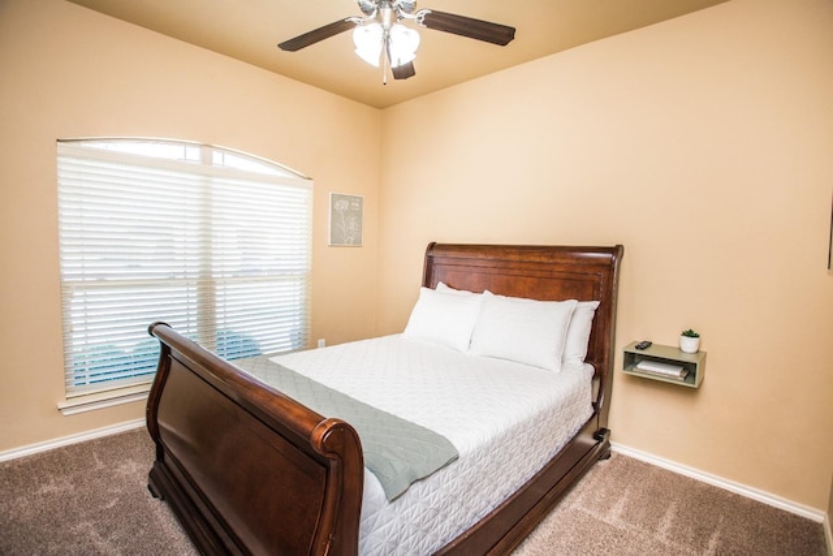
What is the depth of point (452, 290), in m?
3.443
